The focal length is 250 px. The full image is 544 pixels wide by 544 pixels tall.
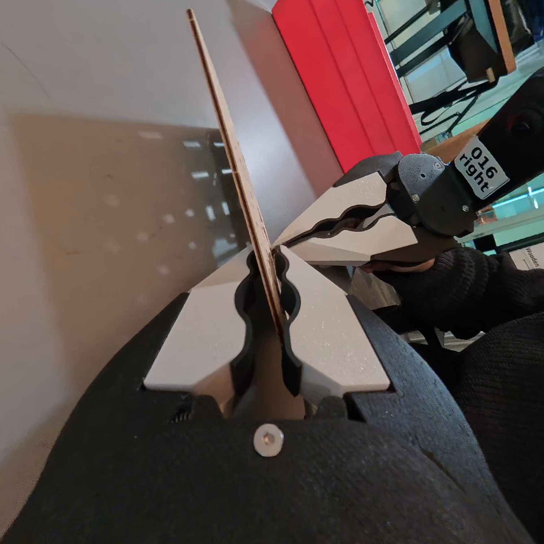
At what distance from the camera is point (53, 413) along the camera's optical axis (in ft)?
0.271

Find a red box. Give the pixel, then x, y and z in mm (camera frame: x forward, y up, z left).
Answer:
[345, 69], at (328, 268, -98)

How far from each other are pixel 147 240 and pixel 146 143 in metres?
0.058

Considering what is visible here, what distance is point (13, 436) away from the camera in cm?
7.5

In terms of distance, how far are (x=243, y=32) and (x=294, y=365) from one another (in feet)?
1.143

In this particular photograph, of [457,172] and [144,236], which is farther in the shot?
[457,172]

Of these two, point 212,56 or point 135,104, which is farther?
point 212,56

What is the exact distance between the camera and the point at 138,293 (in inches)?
4.47

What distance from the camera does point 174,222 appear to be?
13.8 centimetres

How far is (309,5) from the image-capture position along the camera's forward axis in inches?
12.53

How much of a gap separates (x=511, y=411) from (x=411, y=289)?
0.443 feet

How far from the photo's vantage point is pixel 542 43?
10.929 ft

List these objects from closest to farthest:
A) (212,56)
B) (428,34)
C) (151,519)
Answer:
(151,519)
(212,56)
(428,34)

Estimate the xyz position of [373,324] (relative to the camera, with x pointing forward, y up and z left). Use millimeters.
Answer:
(82, -17, -33)

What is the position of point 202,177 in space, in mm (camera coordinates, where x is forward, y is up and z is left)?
(163, 62, 45)

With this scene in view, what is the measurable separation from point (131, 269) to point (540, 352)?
33.8cm

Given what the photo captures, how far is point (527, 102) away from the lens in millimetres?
132

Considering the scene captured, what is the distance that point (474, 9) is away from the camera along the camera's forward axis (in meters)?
1.133
